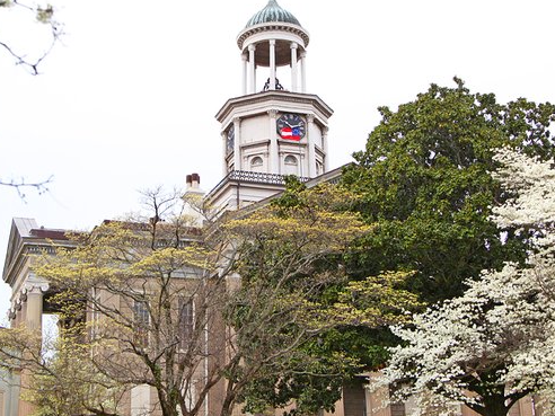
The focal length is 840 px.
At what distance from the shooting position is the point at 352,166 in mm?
29988

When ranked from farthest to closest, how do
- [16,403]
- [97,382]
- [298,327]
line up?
[16,403] > [298,327] > [97,382]

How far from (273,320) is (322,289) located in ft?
11.7

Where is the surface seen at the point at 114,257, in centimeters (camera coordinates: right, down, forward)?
(-438, 133, 2254)

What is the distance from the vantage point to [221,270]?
27595 mm

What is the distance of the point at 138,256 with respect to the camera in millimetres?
22951

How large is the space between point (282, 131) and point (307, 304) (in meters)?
33.5

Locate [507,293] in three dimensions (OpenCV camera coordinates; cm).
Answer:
(604, 226, 2238)

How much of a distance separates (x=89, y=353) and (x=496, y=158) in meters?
13.6

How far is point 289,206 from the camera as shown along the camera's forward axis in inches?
1065

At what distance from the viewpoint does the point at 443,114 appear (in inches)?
1077

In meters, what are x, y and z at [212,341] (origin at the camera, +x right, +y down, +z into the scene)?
(-1.80, 3.69, 23.31)

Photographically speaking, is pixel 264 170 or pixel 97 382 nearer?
pixel 97 382

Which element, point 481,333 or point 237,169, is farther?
point 237,169

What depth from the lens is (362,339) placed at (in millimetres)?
25818

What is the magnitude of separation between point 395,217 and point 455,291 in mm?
2991

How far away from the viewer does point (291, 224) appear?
76.3ft

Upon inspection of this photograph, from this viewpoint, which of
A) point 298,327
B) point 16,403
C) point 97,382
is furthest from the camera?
point 16,403

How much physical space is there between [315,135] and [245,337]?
3704 centimetres

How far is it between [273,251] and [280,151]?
105 ft

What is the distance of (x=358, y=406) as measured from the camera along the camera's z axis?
47.7 metres

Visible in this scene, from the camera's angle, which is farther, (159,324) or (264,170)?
(264,170)

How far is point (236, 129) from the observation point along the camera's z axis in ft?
190
